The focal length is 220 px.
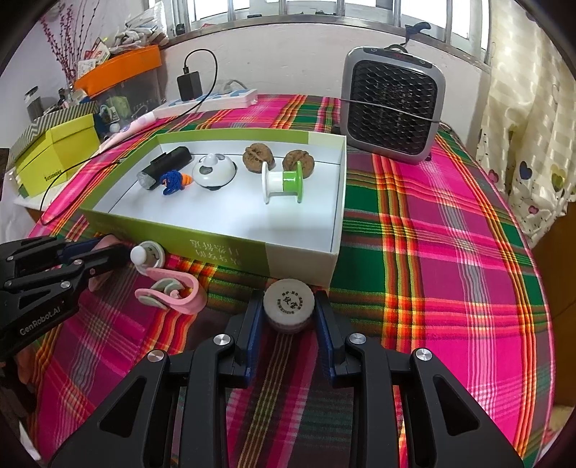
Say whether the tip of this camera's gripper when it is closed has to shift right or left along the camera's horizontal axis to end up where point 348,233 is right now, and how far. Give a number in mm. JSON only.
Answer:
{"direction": "right", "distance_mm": 45}

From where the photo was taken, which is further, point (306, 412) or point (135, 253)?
point (135, 253)

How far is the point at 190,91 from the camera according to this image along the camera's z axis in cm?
36.8

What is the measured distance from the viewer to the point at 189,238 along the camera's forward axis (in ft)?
0.408

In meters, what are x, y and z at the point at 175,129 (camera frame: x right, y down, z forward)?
(-0.202, -0.204, 0.329)

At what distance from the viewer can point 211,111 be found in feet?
1.232

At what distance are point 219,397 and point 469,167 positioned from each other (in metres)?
0.393

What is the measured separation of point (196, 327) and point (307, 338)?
2.61 inches

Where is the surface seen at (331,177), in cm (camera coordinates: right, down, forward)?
(4.3, -6.1, 20.3)

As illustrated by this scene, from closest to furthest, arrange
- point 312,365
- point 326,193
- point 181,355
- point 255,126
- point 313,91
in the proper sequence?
1. point 181,355
2. point 312,365
3. point 326,193
4. point 255,126
5. point 313,91

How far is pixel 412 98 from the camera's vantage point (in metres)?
0.164

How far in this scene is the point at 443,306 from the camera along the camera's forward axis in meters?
0.118

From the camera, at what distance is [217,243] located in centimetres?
12.1

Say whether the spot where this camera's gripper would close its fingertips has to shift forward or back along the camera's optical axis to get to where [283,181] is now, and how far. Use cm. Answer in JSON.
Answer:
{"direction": "forward", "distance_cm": 3.8}

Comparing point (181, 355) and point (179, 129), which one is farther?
point (179, 129)

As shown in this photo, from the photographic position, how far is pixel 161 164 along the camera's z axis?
204mm

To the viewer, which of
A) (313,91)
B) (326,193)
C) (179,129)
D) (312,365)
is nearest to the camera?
(312,365)

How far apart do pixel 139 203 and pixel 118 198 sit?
0.038 meters

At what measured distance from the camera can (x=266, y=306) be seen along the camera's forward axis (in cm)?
10.8

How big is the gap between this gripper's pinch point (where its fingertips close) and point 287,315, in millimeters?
25

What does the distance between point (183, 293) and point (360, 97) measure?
0.244 meters

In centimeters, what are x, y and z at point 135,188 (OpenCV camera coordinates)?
(-17.8, -6.3, 21.1)

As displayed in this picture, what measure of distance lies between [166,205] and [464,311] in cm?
26.6

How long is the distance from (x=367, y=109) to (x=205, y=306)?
9.38 inches

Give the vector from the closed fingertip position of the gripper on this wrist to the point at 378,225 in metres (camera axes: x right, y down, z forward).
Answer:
(0.072, -0.049, 0.036)

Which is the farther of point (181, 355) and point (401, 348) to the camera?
point (401, 348)

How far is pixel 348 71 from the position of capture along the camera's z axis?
0.179m
